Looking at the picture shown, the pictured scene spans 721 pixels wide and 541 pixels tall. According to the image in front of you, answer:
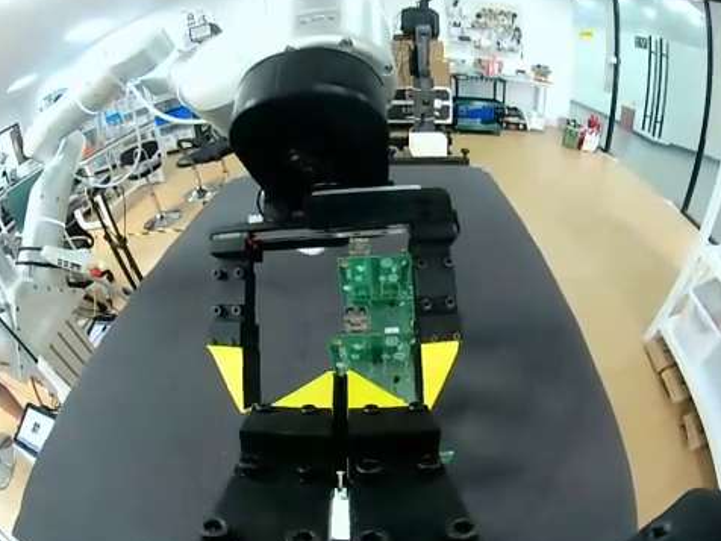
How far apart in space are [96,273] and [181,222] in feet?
6.664

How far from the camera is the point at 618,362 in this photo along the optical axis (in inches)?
39.55

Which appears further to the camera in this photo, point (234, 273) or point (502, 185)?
point (502, 185)

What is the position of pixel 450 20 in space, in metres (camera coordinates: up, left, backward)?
(3.104, -1.154, -2.973)

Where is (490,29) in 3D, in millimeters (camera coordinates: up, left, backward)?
(3056, -1687, -2978)

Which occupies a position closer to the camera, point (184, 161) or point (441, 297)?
point (441, 297)

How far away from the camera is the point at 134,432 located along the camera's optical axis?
0.264 meters

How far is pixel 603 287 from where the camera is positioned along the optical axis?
135.2 cm

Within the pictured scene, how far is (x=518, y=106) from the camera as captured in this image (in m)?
3.604

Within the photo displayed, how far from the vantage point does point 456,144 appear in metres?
3.115

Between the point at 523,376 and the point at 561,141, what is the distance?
13.551 ft

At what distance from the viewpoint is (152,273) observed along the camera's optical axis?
50.9 cm

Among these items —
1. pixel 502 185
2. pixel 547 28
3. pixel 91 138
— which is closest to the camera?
pixel 502 185

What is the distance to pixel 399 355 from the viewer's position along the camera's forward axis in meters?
0.194

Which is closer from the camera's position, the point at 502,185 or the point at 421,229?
the point at 421,229

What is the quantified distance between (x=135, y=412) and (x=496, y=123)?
163.08 inches

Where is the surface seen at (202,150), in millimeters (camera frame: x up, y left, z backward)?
(961, 1275, -2229)

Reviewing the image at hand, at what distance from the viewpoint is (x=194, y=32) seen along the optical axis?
303.0 cm

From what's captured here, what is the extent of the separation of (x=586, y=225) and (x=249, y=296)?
2.326m

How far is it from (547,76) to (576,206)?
2649 millimetres

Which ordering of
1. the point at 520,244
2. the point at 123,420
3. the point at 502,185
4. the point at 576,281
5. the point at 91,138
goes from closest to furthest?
the point at 123,420, the point at 520,244, the point at 576,281, the point at 502,185, the point at 91,138

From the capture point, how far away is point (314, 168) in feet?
0.450

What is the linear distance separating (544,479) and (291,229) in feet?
0.979
